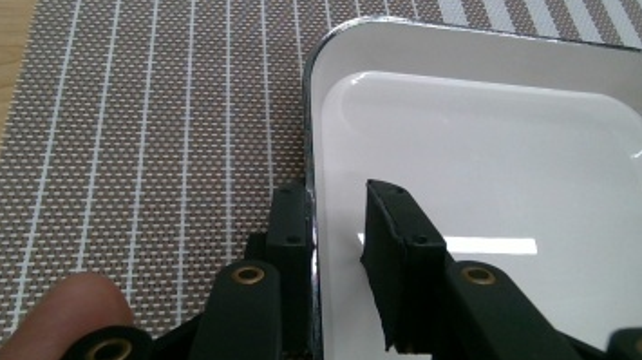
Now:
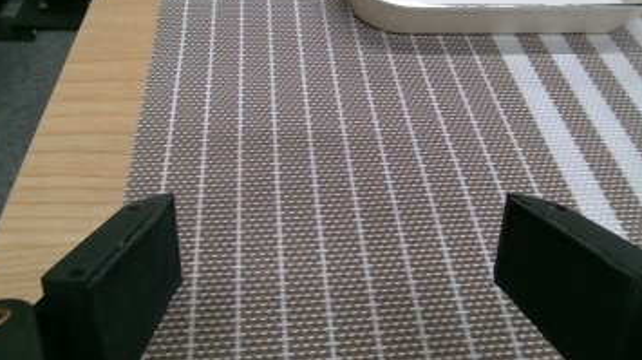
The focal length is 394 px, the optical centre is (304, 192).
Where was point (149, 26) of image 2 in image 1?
out of view
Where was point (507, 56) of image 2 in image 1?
out of view
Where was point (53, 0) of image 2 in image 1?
out of view
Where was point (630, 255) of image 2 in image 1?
on the gripper
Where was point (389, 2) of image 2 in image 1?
out of view
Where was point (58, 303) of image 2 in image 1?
on the gripper
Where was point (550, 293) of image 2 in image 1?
on the gripper
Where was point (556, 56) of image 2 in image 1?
out of view
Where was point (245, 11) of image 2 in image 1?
out of view
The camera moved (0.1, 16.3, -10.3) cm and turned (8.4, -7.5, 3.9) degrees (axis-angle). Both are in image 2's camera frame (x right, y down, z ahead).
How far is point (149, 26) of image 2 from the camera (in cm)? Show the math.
Match in image 1: out of view, so can't triangulate
Estimated depth ≈ 17.4 cm
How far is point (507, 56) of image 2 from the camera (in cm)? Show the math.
Match in image 1: out of view, so can't triangulate
Estimated depth ≈ 17.1 cm
